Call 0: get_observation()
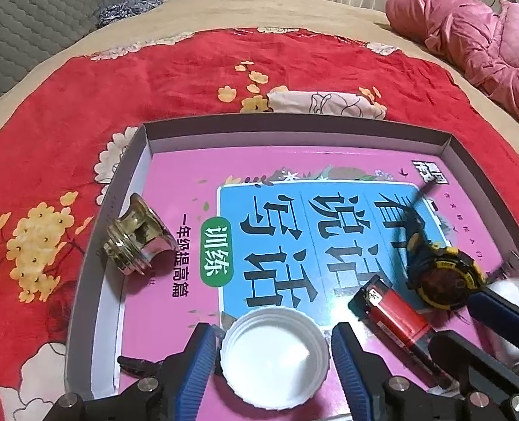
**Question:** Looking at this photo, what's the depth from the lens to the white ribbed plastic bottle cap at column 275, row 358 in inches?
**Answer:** approximately 4.7 in

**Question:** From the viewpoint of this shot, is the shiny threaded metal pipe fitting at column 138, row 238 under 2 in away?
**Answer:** nope

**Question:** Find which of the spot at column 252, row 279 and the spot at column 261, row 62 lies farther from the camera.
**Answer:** the spot at column 261, row 62

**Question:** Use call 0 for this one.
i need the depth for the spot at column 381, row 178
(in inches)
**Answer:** approximately 8.8 in

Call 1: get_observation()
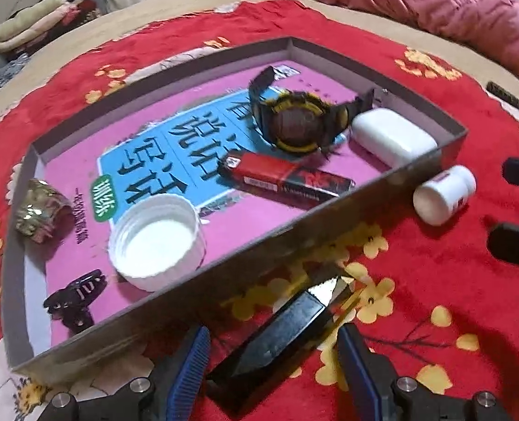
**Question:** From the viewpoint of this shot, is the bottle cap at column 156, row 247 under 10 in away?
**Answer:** yep

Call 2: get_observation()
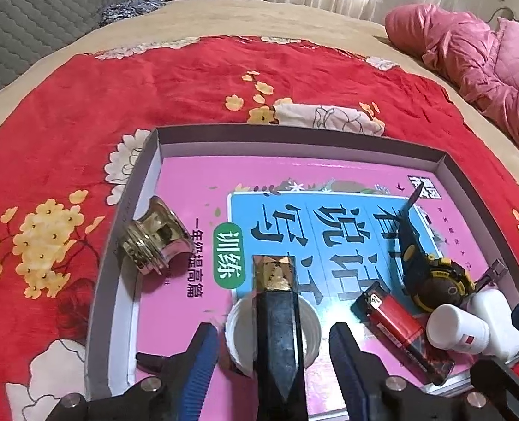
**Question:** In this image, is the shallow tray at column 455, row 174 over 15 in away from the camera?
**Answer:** nope

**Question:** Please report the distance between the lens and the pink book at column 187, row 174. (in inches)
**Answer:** approximately 9.1 in

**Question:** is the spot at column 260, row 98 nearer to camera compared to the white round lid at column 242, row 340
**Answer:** nope

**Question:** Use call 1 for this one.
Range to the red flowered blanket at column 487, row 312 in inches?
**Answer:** approximately 4.3 in

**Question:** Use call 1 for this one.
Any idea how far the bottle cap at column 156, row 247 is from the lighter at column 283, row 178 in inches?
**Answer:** approximately 3.0 in

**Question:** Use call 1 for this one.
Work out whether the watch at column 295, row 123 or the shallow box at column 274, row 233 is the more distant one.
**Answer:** the watch

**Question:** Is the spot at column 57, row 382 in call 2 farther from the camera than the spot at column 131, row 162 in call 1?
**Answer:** nope

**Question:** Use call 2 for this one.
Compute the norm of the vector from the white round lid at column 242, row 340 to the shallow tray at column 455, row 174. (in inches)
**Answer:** approximately 10.6 in

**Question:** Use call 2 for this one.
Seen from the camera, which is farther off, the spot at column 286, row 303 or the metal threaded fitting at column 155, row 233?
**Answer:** the metal threaded fitting at column 155, row 233

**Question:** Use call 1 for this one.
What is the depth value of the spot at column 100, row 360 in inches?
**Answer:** approximately 4.2 in

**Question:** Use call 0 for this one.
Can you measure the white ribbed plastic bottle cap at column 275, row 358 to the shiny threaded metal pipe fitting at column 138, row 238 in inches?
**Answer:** approximately 3.6 in

